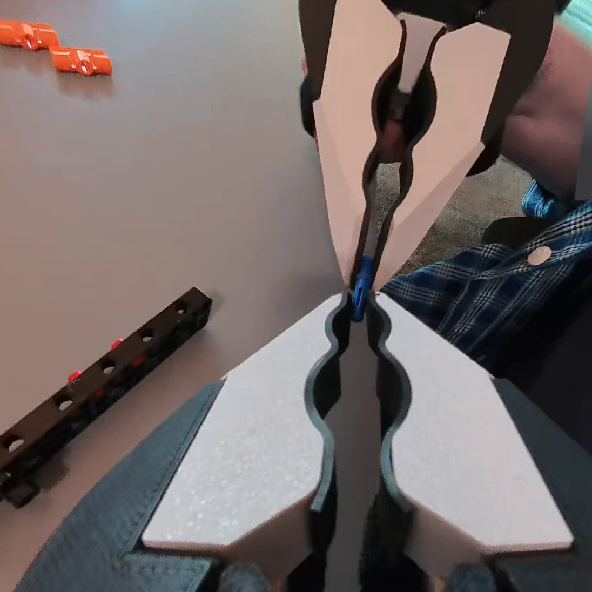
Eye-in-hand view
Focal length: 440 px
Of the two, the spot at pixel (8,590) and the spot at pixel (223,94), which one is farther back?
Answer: The spot at pixel (223,94)
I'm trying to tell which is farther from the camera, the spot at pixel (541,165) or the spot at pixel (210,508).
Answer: The spot at pixel (541,165)
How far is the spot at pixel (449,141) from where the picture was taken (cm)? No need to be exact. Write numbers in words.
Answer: Fifteen centimetres
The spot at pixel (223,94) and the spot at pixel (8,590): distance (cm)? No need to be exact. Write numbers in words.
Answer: Twenty-five centimetres
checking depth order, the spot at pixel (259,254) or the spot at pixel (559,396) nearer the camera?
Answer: The spot at pixel (559,396)
